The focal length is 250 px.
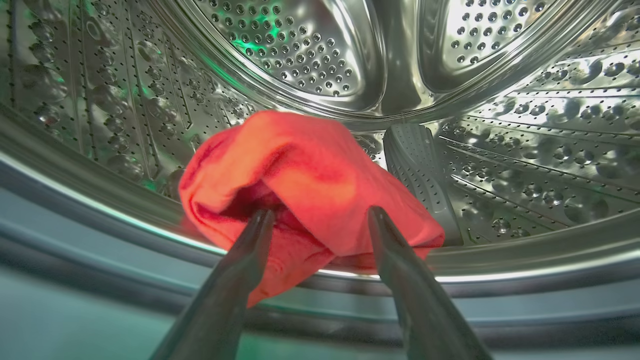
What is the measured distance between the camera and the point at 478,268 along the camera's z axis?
0.384ft

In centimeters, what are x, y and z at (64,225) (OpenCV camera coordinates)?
(-11.4, 2.3, 10.5)

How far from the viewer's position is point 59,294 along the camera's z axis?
93 millimetres

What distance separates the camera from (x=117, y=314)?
10.2 cm

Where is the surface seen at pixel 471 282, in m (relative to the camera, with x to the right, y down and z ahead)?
(0.073, 0.051, 0.114)

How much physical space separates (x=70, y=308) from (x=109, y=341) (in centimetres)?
2.1

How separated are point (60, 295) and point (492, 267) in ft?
0.623

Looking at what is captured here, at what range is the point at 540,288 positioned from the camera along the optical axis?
10.2 cm

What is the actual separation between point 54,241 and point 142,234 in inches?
1.31

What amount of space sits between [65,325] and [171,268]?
0.042 m

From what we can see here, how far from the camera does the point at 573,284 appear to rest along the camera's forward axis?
3.77 inches

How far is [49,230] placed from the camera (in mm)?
101

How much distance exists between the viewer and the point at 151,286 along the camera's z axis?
115mm

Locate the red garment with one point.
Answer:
[300,160]

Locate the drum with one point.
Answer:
[524,150]

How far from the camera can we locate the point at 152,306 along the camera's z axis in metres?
0.111
